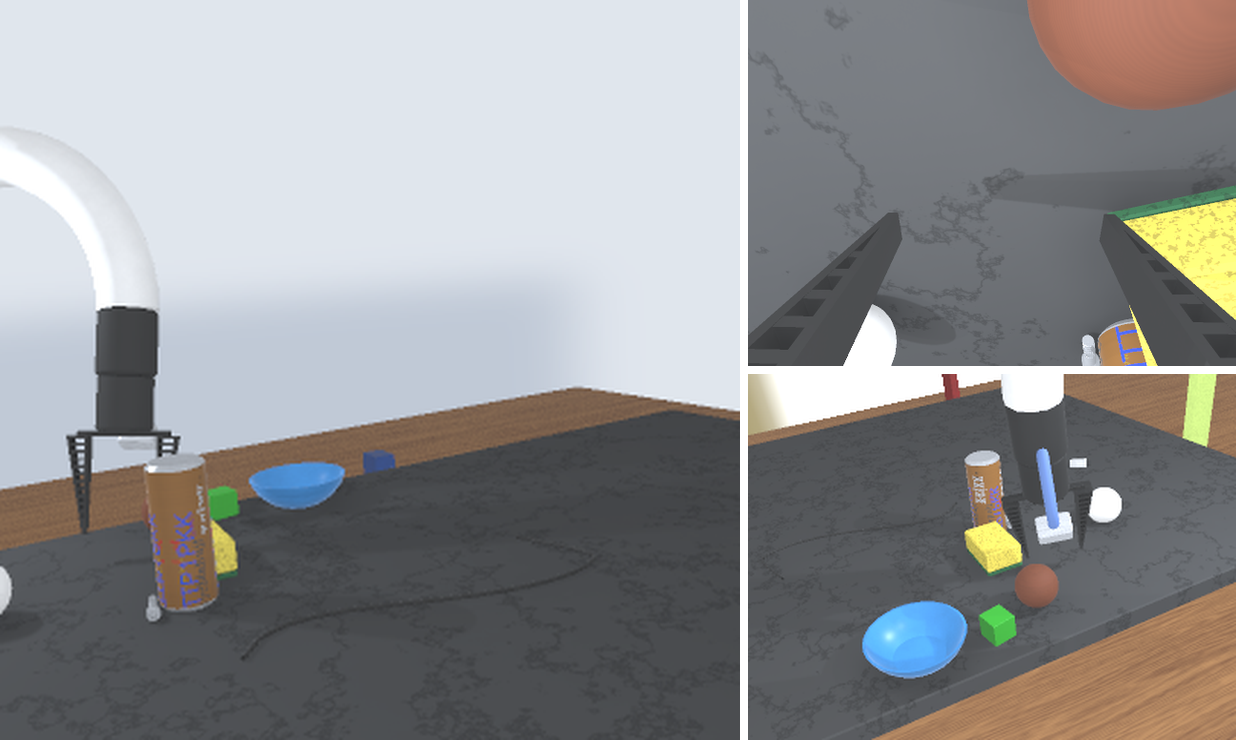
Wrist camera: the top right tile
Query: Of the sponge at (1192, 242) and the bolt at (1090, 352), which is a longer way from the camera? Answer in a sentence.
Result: Depth comparison of the sponge at (1192, 242) and the bolt at (1090, 352): the farther is the bolt.
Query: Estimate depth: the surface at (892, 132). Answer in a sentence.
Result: By my estimate, the surface at (892, 132) is 123 mm from the camera.
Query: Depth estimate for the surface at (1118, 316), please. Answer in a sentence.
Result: Looking through the camera, the surface at (1118, 316) is about 185 mm away.
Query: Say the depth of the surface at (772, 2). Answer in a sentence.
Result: The camera sees the surface at (772, 2) at a depth of 98 mm.
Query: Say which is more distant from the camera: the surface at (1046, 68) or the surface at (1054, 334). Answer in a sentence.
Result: Of the surface at (1046, 68) and the surface at (1054, 334), the one sitting further away is the surface at (1054, 334).
